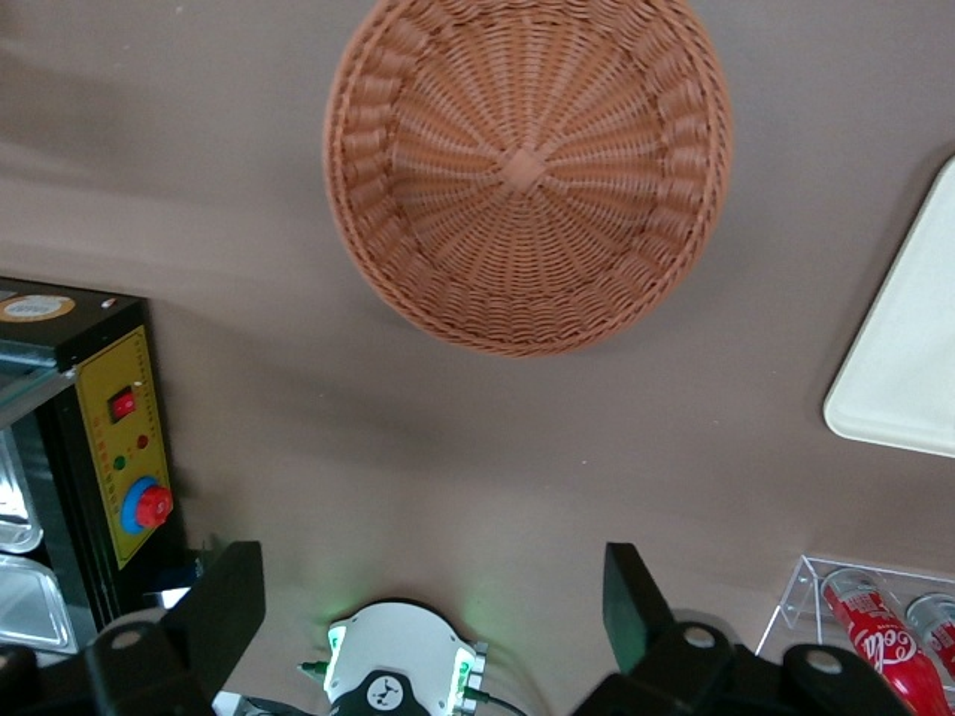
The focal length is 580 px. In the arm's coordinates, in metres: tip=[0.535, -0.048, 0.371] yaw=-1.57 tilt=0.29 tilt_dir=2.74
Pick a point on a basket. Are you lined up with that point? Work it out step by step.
Basket: at (527, 166)
Going straight down, the gripper lands at: (512, 251)
Offset right in the picture ≈ 0.011 m
Offset up in the picture ≈ 0.068 m
Picture right, in the arm's axes = (cos(yaw), sin(yaw)) = (cos(-1.57), sin(-1.57)) = (0.001, -1.000)
Picture up, in the arm's axes = (-sin(yaw), cos(yaw)) = (1.000, 0.001)
Move = offset right * picture right + offset up * picture up = 0.011 * (0.001, -1.000) + 0.068 * (1.000, 0.001) = (0.068, -0.011) m
Goal = tip + move = (0.535, -0.048) + (0.068, -0.011) = (0.603, -0.059) m
Distance to move = sqrt(0.068^2 + (-0.011)^2) = 0.069 m
Lined up (within 0.02 m)? 0.069 >= 0.02, so no
